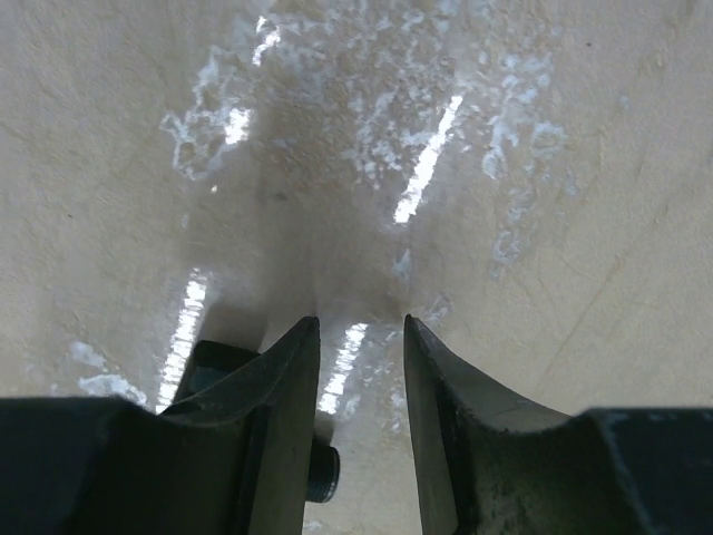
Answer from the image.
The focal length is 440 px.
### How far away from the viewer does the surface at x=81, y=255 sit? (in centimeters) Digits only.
13.1

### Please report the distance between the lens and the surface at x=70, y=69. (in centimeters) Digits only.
11.4

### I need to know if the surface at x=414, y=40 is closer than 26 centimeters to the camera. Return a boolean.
true

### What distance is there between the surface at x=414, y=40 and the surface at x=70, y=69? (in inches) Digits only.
3.7

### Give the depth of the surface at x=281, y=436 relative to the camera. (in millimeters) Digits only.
80

